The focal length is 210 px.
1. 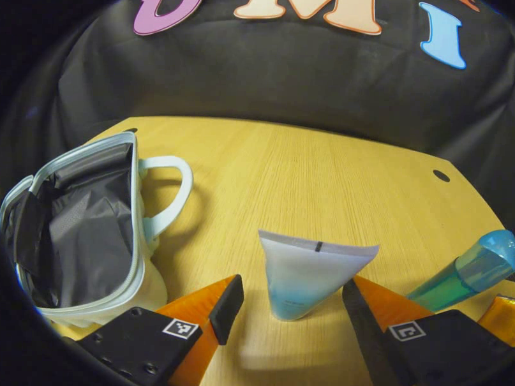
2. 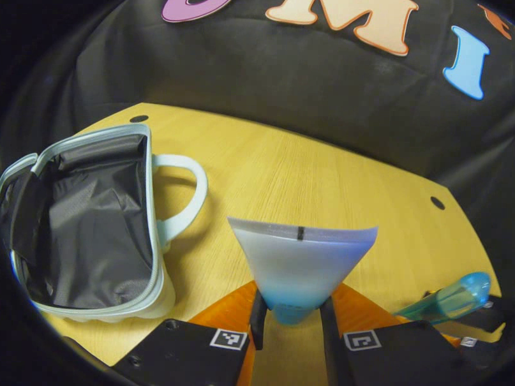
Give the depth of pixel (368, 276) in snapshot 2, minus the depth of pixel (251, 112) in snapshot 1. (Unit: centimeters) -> -28 cm
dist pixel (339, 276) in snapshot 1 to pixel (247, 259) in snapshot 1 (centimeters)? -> ~13 cm
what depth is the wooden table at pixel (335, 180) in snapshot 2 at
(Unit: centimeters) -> ~36 cm
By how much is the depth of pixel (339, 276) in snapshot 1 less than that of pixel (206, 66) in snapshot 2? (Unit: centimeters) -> 34 cm
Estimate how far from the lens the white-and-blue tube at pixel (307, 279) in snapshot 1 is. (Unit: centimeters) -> ~8 cm
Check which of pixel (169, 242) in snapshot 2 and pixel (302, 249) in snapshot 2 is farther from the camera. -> Pixel (169, 242) in snapshot 2
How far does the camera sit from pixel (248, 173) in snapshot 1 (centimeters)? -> ~32 cm
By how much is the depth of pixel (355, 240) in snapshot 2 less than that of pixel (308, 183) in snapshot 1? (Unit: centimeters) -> 24 cm
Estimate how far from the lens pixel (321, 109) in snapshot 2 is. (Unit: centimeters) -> ~43 cm
